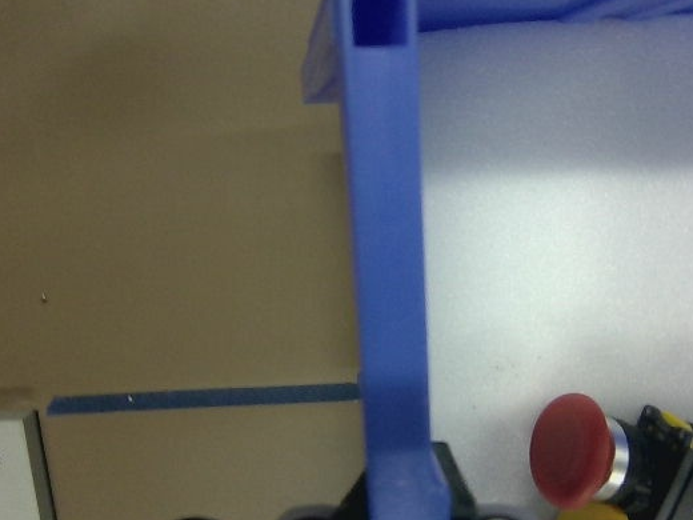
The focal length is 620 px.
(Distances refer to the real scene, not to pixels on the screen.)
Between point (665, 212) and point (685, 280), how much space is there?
0.118 feet

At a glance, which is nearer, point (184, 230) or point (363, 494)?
point (363, 494)

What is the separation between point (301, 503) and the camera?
33.1cm

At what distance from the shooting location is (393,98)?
0.09 metres

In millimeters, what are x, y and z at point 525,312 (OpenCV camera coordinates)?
(88, 26, 300)

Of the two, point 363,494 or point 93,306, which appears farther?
point 93,306

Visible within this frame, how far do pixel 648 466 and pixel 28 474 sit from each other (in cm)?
29.9

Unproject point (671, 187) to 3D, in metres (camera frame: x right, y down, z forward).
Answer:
(0.156, -0.035, 0.290)

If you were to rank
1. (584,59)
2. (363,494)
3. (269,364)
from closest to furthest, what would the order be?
(363,494) < (584,59) < (269,364)

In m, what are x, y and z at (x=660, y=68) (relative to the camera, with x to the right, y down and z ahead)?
(0.148, -0.090, 0.285)

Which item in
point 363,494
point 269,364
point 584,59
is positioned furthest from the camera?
point 269,364

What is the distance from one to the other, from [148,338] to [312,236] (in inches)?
3.83

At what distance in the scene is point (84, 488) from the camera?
32.9cm

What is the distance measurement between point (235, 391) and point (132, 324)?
0.06 metres

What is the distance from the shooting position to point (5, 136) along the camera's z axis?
29.3 cm

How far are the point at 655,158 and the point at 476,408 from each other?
0.15 m

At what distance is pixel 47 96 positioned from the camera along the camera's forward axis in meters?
0.29

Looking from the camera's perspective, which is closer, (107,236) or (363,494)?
(363,494)

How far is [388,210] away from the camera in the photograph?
0.311 ft

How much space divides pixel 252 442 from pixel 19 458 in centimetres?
11.7

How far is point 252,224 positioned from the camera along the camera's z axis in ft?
0.99

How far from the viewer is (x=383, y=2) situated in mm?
91

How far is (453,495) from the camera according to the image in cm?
12.8
